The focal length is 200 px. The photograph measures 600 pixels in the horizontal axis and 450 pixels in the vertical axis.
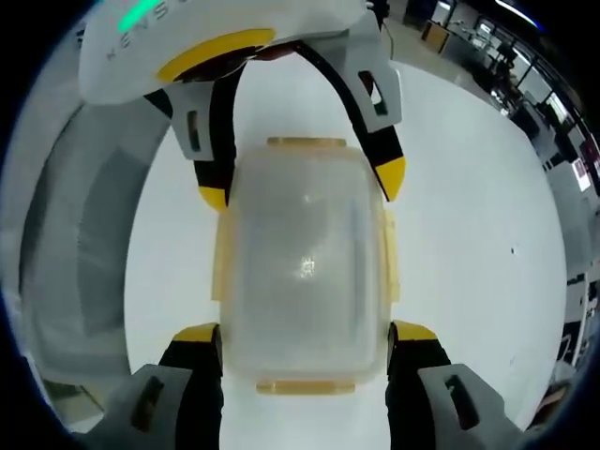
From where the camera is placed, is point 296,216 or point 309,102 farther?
point 309,102

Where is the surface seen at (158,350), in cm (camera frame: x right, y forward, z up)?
(-17.1, 15.5, -14.2)

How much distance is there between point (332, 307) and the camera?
0.433ft

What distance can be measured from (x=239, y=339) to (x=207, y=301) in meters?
0.073

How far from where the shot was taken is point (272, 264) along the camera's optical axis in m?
0.143

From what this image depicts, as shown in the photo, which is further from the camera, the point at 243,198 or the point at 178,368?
the point at 243,198

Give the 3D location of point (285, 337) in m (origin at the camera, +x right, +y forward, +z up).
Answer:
(-0.012, 0.126, -0.077)

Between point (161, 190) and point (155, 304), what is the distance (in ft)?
0.479

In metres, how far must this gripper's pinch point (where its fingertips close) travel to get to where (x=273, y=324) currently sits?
0.035

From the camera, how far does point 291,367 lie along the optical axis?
11.7 centimetres

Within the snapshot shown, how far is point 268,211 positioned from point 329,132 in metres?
0.156

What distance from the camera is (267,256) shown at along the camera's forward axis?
145mm

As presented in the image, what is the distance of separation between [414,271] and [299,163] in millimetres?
162

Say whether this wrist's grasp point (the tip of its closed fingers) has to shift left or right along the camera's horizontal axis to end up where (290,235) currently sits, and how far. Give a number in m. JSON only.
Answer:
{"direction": "left", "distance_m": 0.021}

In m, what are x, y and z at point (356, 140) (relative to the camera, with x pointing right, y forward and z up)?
(0.071, 0.236, 0.118)

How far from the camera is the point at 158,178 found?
0.219 m

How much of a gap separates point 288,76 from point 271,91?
0.200ft

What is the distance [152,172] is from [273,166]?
0.686 feet

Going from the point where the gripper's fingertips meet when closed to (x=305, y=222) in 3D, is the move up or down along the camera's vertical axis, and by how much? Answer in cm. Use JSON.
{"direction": "up", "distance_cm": 6.1}

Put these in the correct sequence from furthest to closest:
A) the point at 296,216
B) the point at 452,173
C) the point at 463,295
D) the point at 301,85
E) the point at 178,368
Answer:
the point at 301,85
the point at 452,173
the point at 463,295
the point at 296,216
the point at 178,368

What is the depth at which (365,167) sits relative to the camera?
0.160m

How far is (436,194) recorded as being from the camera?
0.709 ft

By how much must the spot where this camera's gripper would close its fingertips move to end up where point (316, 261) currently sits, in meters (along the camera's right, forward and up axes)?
(-0.002, 0.016, 0.033)

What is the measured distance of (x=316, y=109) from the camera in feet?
0.830

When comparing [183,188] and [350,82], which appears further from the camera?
[183,188]

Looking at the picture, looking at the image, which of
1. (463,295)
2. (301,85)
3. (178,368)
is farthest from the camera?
(301,85)

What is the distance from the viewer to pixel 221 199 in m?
0.134
